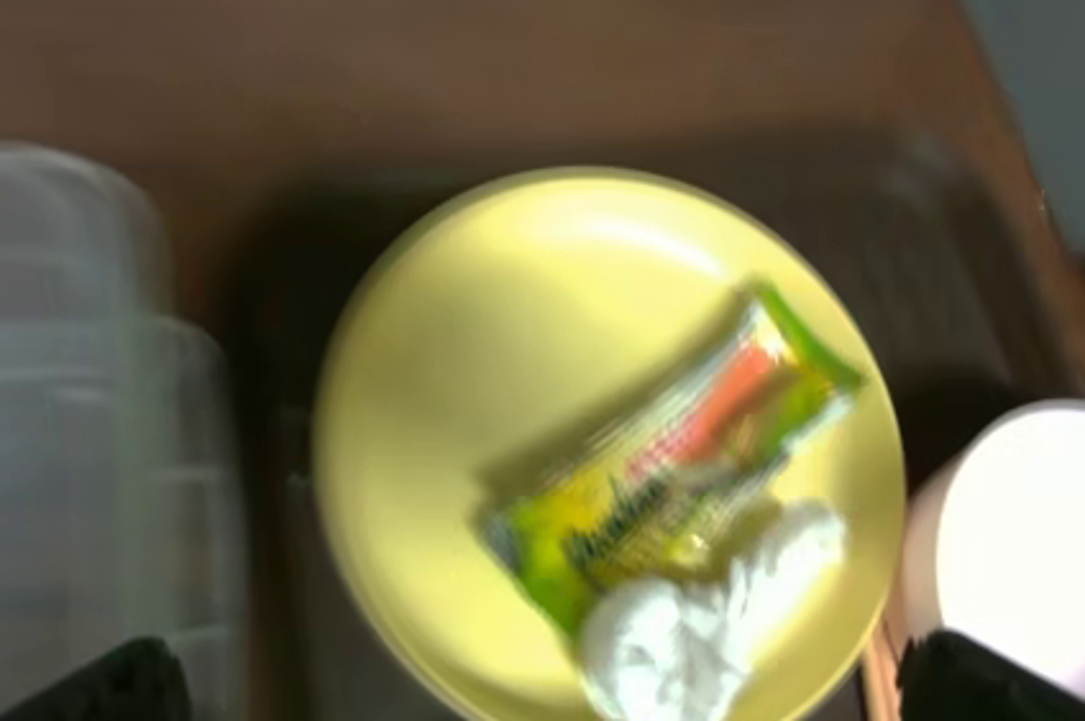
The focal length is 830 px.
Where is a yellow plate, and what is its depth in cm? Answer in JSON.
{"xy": [546, 292], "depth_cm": 28.3}
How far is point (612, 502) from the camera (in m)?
0.26
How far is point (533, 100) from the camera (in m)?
0.31
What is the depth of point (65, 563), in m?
0.23
